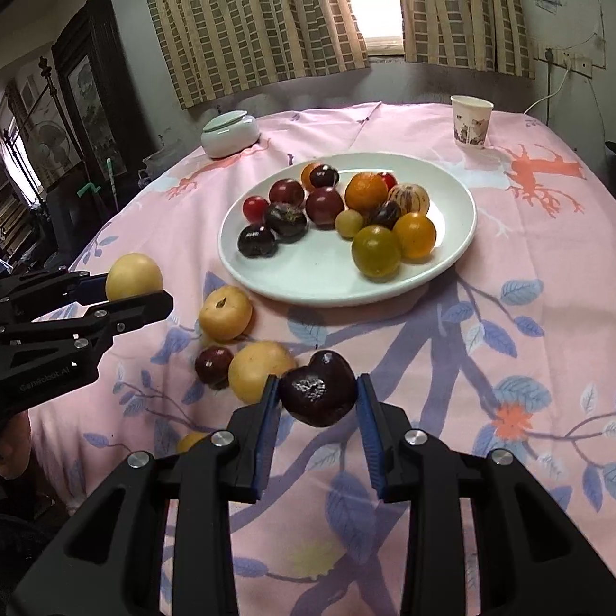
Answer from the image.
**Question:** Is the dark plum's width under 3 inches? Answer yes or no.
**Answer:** Yes.

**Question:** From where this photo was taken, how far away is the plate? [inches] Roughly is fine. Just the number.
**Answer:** 9

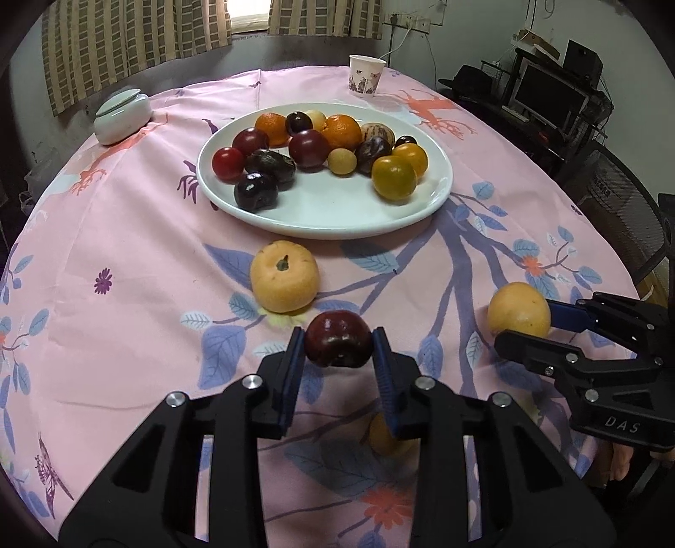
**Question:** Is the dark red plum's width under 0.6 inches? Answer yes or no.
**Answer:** No.

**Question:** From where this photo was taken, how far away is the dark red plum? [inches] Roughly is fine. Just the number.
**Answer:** 4

